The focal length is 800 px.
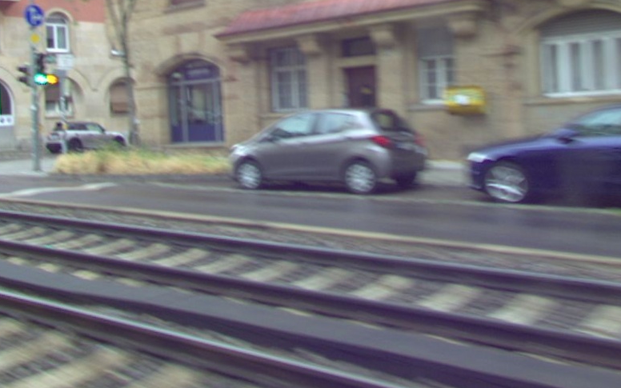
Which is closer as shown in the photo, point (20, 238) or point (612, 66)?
point (20, 238)

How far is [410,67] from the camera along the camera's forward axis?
18.2m

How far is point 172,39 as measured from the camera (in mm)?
22895

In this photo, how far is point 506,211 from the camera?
11.8 meters

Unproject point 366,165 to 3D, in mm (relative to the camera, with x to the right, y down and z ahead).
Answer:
(958, -484, 13681)

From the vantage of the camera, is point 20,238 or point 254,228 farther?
point 20,238

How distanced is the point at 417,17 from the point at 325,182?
501cm

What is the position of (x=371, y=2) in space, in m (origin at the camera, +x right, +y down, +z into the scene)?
(1.41, -4.30, 18.14)

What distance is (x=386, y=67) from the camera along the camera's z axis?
18.3 meters

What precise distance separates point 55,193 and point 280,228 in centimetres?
736

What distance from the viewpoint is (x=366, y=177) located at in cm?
1365

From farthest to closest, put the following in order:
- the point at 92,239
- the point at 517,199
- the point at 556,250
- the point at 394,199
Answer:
the point at 394,199, the point at 517,199, the point at 92,239, the point at 556,250

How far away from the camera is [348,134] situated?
545 inches

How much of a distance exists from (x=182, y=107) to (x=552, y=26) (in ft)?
37.2

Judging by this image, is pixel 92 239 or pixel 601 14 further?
pixel 601 14

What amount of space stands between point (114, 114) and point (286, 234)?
3627 cm

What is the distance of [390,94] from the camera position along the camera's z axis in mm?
18338

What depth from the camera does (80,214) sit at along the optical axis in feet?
39.3

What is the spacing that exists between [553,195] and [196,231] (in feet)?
16.6

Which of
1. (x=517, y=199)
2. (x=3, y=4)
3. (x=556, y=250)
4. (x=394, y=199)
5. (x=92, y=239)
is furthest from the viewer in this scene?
(x=3, y=4)

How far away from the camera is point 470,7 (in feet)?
53.5

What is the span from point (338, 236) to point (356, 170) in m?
4.89

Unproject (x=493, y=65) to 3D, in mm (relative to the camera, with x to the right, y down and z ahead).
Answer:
(3832, -2640, 16781)
